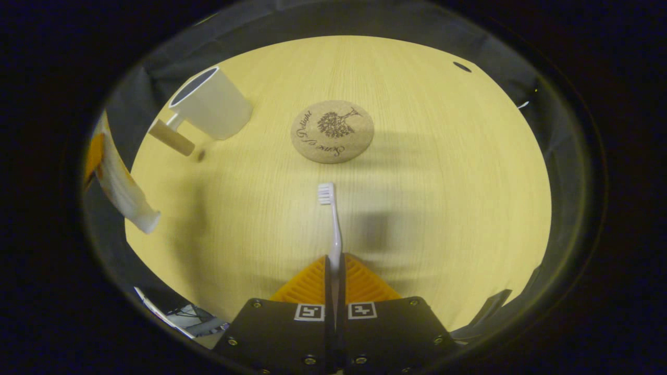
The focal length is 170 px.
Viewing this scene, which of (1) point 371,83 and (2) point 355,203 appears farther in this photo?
(1) point 371,83

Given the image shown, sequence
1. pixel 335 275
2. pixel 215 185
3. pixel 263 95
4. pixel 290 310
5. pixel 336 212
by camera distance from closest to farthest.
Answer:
pixel 290 310, pixel 335 275, pixel 336 212, pixel 215 185, pixel 263 95

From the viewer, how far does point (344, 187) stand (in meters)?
0.17

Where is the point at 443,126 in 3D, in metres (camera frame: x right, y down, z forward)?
(0.148, -0.100, 0.175)

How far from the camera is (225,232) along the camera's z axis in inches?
6.72

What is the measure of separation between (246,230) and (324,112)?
18.8 centimetres

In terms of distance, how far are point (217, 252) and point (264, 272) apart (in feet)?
0.25

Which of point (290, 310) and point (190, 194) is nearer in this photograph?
point (290, 310)

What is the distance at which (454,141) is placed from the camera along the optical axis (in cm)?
17.0

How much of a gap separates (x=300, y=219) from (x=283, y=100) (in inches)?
7.57

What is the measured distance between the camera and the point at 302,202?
0.17 m

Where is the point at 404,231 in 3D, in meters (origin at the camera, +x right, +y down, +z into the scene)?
(0.071, 0.046, 0.155)

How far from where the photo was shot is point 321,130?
0.600 feet

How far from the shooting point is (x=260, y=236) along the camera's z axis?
16.6cm

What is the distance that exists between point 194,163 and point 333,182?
234 millimetres

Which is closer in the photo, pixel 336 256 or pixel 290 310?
pixel 290 310

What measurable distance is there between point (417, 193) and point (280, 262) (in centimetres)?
16.9

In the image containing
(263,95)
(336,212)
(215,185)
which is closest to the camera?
(336,212)

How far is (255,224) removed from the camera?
0.17 metres

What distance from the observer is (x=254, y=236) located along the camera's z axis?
0.547ft

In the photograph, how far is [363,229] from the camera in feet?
0.52

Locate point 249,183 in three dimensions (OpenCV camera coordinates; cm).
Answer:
(-10.1, -1.2, 18.1)

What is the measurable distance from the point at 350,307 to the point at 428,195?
0.15 metres
